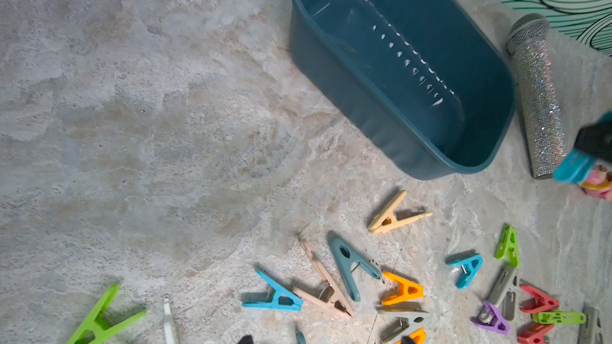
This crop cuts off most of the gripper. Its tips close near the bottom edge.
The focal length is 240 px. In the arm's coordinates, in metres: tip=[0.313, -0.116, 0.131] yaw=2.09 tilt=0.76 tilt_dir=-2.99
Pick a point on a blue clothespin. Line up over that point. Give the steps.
Blue clothespin: pixel (271, 304)
Where the gripper would land: (282, 301)
Error right in the image ≈ -0.008 m
Error up in the image ≈ -0.002 m
Image right, in the arm's axes = (cos(yaw), sin(yaw)) = (cos(2.09), sin(2.09)) = (-0.496, 0.868)
Image up, in the arm's axes = (-sin(yaw), cos(yaw)) = (-0.868, -0.496)
Move = error right × image right + error up × image up = -0.008 × (-0.496, 0.868) + (-0.002) × (-0.868, -0.496) = (0.006, -0.006) m
Goal = tip + move = (0.313, -0.116) + (0.006, -0.006) = (0.319, -0.122) m
Length of the move = √(0.006² + (-0.006)²) = 0.008 m
Lined up before moving (within 0.02 m)? 0.008 < 0.02, so yes
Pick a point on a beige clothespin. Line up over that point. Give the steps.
Beige clothespin: pixel (385, 222)
Where the gripper would land: (282, 301)
Error right in the image ≈ 0.104 m
Error up in the image ≈ 0.066 m
Image right, in the arm's axes = (cos(yaw), sin(yaw)) = (cos(2.09), sin(2.09)) = (-0.496, 0.868)
Image up, in the arm's axes = (-sin(yaw), cos(yaw)) = (-0.868, -0.496)
Move = error right × image right + error up × image up = 0.104 × (-0.496, 0.868) + 0.066 × (-0.868, -0.496) = (-0.109, 0.058) m
Goal = tip + move = (0.313, -0.116) + (-0.109, 0.058) = (0.204, -0.058) m
Length of the move = √((-0.109)² + 0.058²) = 0.123 m
Lined up before moving (within 0.02 m)? 0.123 ≥ 0.02, so no
